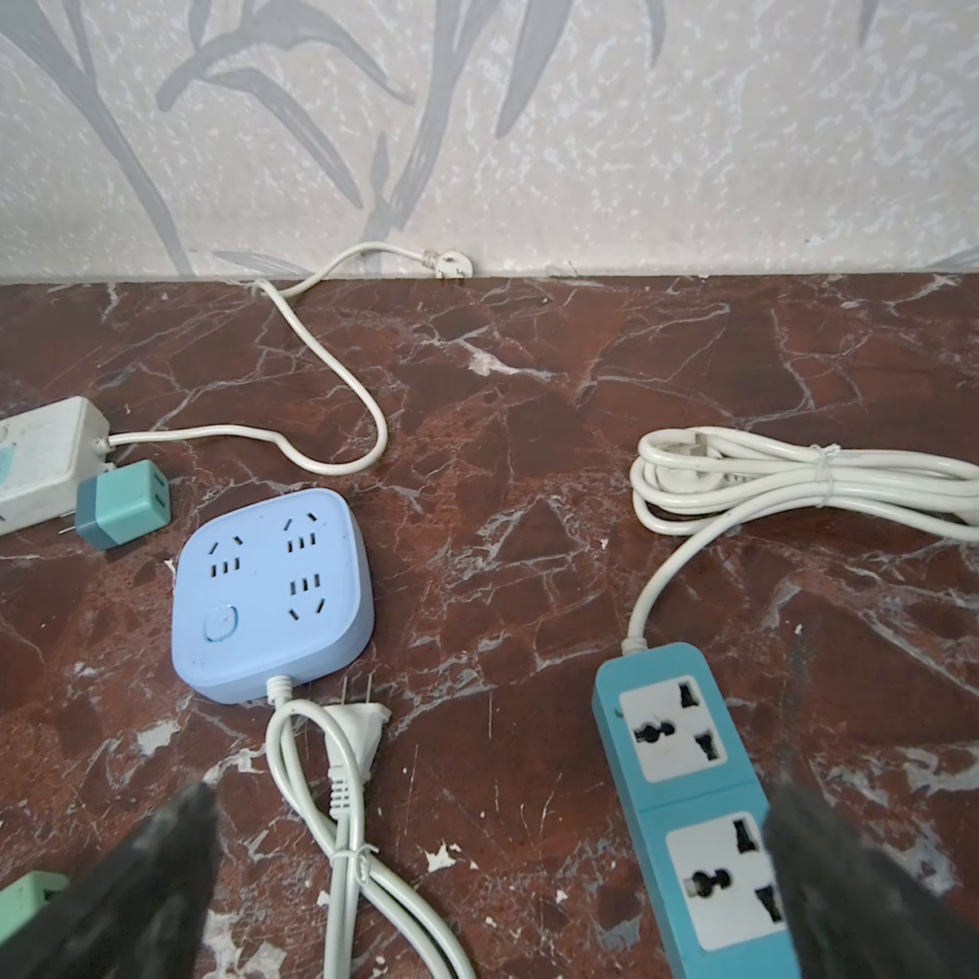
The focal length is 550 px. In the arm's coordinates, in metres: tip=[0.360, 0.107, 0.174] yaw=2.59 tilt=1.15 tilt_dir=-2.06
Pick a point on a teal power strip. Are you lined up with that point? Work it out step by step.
Teal power strip: pixel (694, 804)
Where the gripper would land if lowered straight down: (536, 898)
Error right in the image ≈ 0.063 m
Error up in the image ≈ 0.025 m
Image right, in the arm's axes = (cos(yaw), sin(yaw)) = (cos(2.59), sin(2.59)) = (-0.852, 0.524)
Image up, in the arm's axes = (-sin(yaw), cos(yaw)) = (-0.524, -0.852)
Move = error right * image right + error up * image up = 0.063 * (-0.852, 0.524) + 0.025 * (-0.524, -0.852) = (-0.067, 0.012) m
Goal = tip + move = (0.360, 0.107) + (-0.067, 0.012) = (0.293, 0.119) m
Length of the move = sqrt((-0.067)^2 + 0.012^2) = 0.068 m
Lined up (within 0.02 m)? 0.068 >= 0.02, so no
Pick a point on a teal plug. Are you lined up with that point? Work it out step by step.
Teal plug: pixel (122, 498)
Where the gripper would land if lowered straight down: (536, 898)
Error right in the image ≈ -0.240 m
Error up in the image ≈ 0.194 m
Image right, in the arm's axes = (cos(yaw), sin(yaw)) = (cos(2.59), sin(2.59)) = (-0.852, 0.524)
Image up, in the arm's axes = (-sin(yaw), cos(yaw)) = (-0.524, -0.852)
Move = error right * image right + error up * image up = -0.240 * (-0.852, 0.524) + 0.194 * (-0.524, -0.852) = (0.103, -0.291) m
Goal = tip + move = (0.360, 0.107) + (0.103, -0.291) = (0.463, -0.184) m
Length of the move = sqrt(0.103^2 + (-0.291)^2) = 0.309 m
Lined up (within 0.02 m)? 0.309 >= 0.02, so no
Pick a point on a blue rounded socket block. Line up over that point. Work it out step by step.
Blue rounded socket block: pixel (275, 609)
Where the gripper would land if lowered straight down: (536, 898)
Error right in the image ≈ -0.123 m
Error up in the image ≈ 0.114 m
Image right, in the arm's axes = (cos(yaw), sin(yaw)) = (cos(2.59), sin(2.59)) = (-0.852, 0.524)
Image up, in the arm's axes = (-sin(yaw), cos(yaw)) = (-0.524, -0.852)
Move = error right * image right + error up * image up = -0.123 * (-0.852, 0.524) + 0.114 * (-0.524, -0.852) = (0.045, -0.162) m
Goal = tip + move = (0.360, 0.107) + (0.045, -0.162) = (0.405, -0.055) m
Length of the move = sqrt(0.045^2 + (-0.162)^2) = 0.168 m
Lined up before the move (within 0.02 m)? 0.168 >= 0.02, so no
